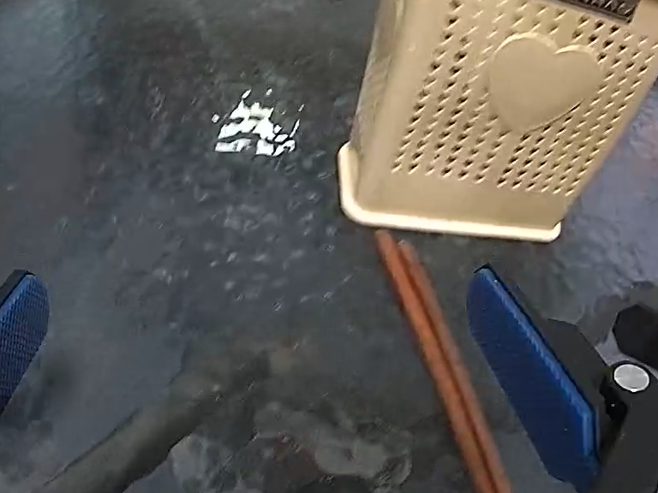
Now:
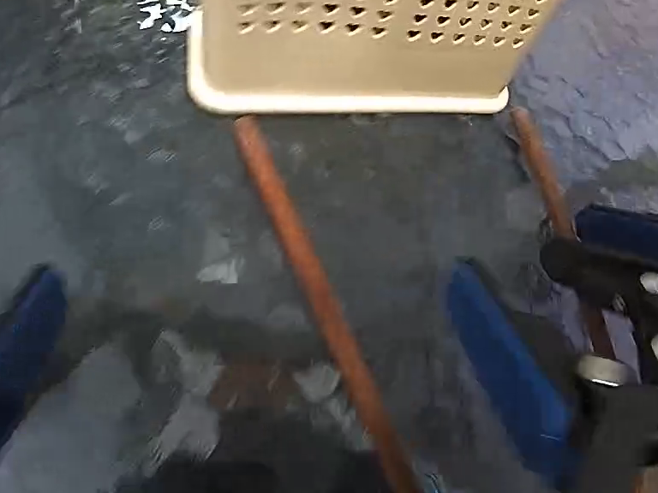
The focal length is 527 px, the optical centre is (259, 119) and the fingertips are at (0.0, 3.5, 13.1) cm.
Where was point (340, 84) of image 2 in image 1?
[448, 213]
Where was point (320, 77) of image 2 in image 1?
[435, 207]
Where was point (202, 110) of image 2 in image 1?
[351, 221]
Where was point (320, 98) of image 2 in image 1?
[433, 221]
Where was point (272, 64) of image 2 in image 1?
[406, 195]
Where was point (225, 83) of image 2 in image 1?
[371, 205]
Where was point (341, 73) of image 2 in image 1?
[450, 205]
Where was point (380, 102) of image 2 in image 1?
[472, 227]
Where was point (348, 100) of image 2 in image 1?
[451, 224]
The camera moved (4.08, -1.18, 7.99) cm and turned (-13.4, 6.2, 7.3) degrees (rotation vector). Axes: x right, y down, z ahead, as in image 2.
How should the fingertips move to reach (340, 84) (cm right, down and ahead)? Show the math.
In image 1: (448, 213)
Lens distortion: too large to triangulate
Depth: about 18.9 cm
Right of the camera = (x - centre x) * depth / focal length = (340 - 259) * 18.9 / 527 = 2.9 cm
Down from the camera = (y - centre y) * depth / focal length = (84 - 119) * 18.9 / 527 = -1.3 cm
Offset = (right, down, depth) - fingertips = (2.9, -1.3, 18.9) - (0.0, 3.5, 13.1) = (2.9, -4.8, 5.8) cm
Is that point where the fingertips would close? no
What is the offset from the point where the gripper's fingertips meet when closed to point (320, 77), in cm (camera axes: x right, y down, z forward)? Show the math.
In image 1: (435, 207)
Lens distortion: too large to triangulate
Depth: about 18.6 cm
Right of the camera = (x - centre x) * depth / focal length = (320 - 259) * 18.6 / 527 = 2.2 cm
Down from the camera = (y - centre y) * depth / focal length = (77 - 119) * 18.6 / 527 = -1.5 cm
Offset = (right, down, depth) - fingertips = (2.2, -1.5, 18.6) - (0.0, 3.5, 13.1) = (2.2, -5.0, 5.5) cm
Is that point where the fingertips would close? no
